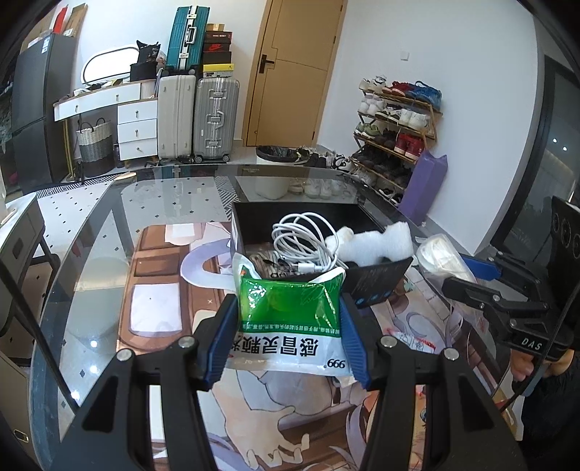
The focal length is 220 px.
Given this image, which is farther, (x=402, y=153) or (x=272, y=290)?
(x=402, y=153)

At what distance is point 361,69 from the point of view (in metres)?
1.690

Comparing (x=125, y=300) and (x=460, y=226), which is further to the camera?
(x=460, y=226)

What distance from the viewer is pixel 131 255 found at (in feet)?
0.795

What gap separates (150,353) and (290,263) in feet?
0.580

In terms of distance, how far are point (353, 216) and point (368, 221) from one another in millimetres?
30

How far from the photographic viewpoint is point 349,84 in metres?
1.899

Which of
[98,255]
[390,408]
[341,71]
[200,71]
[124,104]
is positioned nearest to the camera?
[390,408]

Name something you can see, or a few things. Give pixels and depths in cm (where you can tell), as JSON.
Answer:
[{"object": "printed mat", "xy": [158, 290], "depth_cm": 21.0}, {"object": "white coiled cable", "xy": [303, 239]}, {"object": "glass table", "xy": [91, 231]}, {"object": "black box", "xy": [376, 282], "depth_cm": 21.6}]

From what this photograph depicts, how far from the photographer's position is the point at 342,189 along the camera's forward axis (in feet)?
1.936

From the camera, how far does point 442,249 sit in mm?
149

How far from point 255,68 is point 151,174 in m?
2.032

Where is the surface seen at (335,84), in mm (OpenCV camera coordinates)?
(541, -1806, 2071)

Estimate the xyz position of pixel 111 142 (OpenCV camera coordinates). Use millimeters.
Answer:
(-1519, -837, 1307)

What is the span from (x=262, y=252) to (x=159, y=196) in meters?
0.270

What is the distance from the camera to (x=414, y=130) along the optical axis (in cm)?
118.3

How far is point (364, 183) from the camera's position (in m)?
0.625

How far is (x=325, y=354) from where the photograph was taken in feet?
0.333
